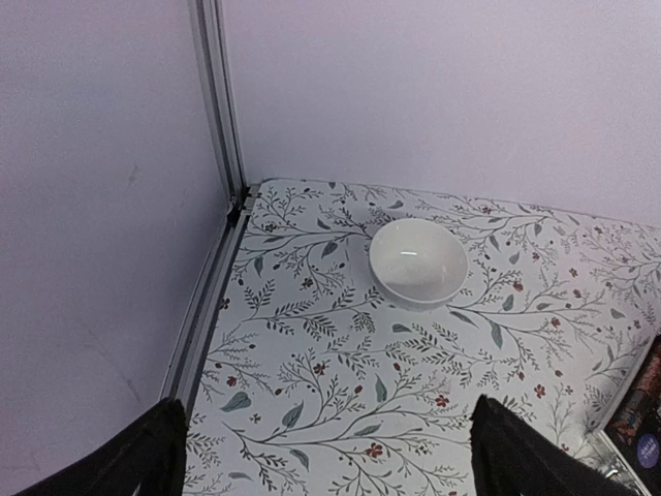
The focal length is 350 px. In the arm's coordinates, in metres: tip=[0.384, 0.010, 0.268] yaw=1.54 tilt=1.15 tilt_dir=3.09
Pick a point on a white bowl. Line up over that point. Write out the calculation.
White bowl: at (418, 260)
Going straight down, the gripper lands at: (321, 472)
Error right in the picture ≈ 0.119 m
Error up in the picture ≈ 0.239 m
Picture right, in the arm's axes = (cos(yaw), sin(yaw)) = (cos(1.54), sin(1.54)) = (0.031, 1.000)
Picture up, in the arm's axes = (-sin(yaw), cos(yaw)) = (-1.000, 0.031)
Move = error right × picture right + error up × picture up = 0.119 × (0.031, 1.000) + 0.239 × (-1.000, 0.031) = (-0.235, 0.126) m
Target = tip + move = (0.384, 0.010) + (-0.235, 0.126) = (0.149, 0.136) m
Length of the move = √((-0.235)² + 0.126²) = 0.267 m
Lined up before moving (within 0.02 m)? 0.267 ≥ 0.02, so no
